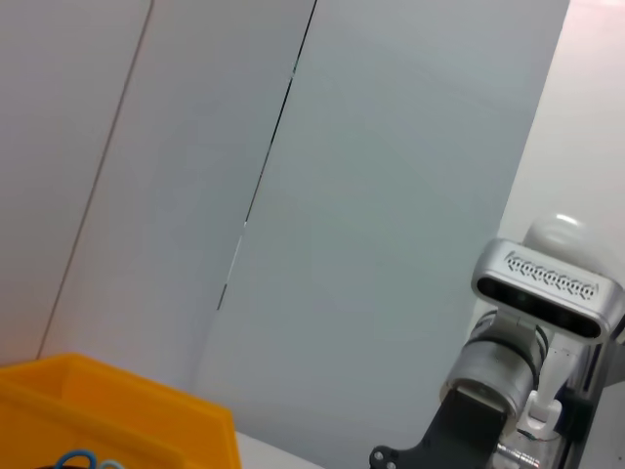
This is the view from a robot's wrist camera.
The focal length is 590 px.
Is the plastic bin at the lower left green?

No, the bin at the lower left is orange-yellow.

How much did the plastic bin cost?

Can't tell from the photo

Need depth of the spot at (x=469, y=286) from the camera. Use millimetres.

972 millimetres

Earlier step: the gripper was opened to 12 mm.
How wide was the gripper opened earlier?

The gripper was opened to 12 mm.

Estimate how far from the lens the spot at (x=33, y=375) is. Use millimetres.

561 millimetres

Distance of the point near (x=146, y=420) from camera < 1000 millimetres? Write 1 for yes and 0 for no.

1

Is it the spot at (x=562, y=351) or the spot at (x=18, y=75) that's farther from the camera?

the spot at (x=562, y=351)

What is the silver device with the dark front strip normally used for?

Capturing images, as a camera

